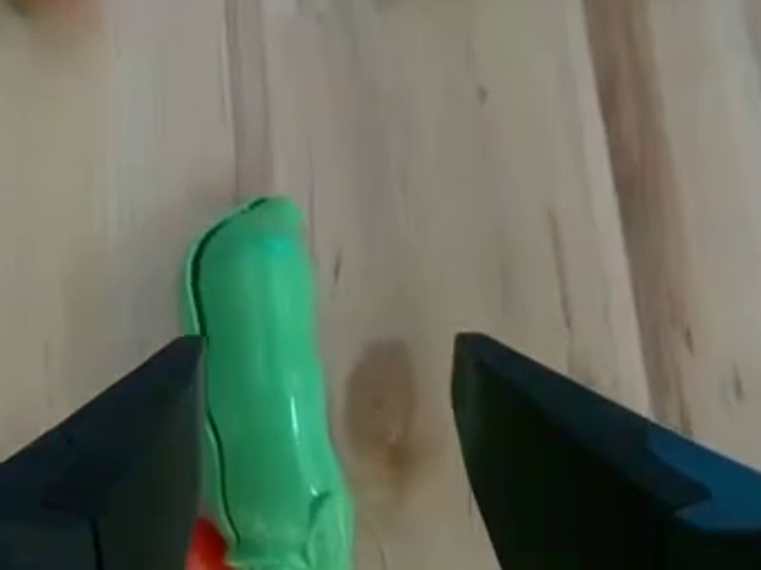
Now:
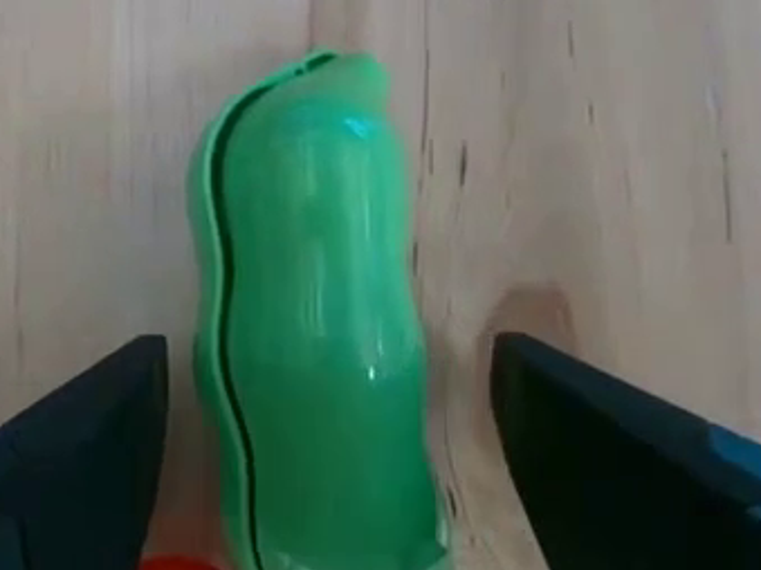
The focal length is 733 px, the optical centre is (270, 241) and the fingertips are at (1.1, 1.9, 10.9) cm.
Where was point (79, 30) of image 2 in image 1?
[86, 191]
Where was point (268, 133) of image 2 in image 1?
[227, 251]
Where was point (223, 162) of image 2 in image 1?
[199, 271]
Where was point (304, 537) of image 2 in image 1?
[258, 499]
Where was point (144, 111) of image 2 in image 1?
[128, 246]
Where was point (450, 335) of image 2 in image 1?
[330, 375]
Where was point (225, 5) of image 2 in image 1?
[182, 171]
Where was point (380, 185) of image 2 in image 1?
[296, 282]
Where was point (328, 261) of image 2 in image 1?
[267, 331]
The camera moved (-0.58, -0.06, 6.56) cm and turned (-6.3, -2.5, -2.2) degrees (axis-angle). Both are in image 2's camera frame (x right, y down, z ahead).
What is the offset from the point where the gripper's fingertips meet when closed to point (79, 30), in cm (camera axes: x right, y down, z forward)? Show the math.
Match in image 1: (86, 191)
Lens distortion: small
With the camera's turn undone = (86, 191) rotated by (6.3, 2.5, 2.2) degrees = (121, 104)
Shift in y = 104 − 30 = 74 px
Pixels from centre = 104 − 241 = -137 px
Depth = (focal length × move down − pixels from centre × move ahead) / shift = (733 × (-0.06) − (-137) × 6.56) / 74 = (-43.98 − (-898.72)) / 74 = 854.74 / 74 = 11.6 cm
Right of the camera = (x − centre x) × depth / focal length = (79 − 270) × 11.6 / 733 = -3.0 cm
Down from the camera = (y − centre y) × depth / focal length = (30 − 241) × 11.6 / 733 = -3.3 cm
Offset = (right, down, depth) − fingertips = (-3.0, -3.3, 11.6) − (1.1, 1.9, 10.9) = (-4.1, -5.2, 0.7) cm
Between the fingers? no
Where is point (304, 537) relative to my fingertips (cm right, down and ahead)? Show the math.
Match in image 1: (258, 499)
Lens distortion: small
With the camera's turn undone = (258, 499) rotated by (6.3, 2.5, 2.2) degrees = (282, 411)
Shift in y = 411 − 537 = -126 px
Pixels from centre = 411 − 241 = 170 px
Depth = (focal length × move down − pixels from centre × move ahead) / shift = (733 × (-0.06) − 170 × 6.56) / (-126) = (-43.98 − 1115.2) / (-126) = -1159.18 / (-126) = 9.2 cm
Right of the camera = (x − centre x) × depth / focal length = (304 − 270) × 9.2 / 733 = 0.4 cm
Down from the camera = (y − centre y) × depth / focal length = (537 − 241) × 9.2 / 733 = 3.7 cm
Offset = (right, down, depth) − fingertips = (0.4, 3.7, 9.2) − (1.1, 1.9, 10.9) = (-0.7, 1.8, -1.7) cm
Between the fingers? maybe
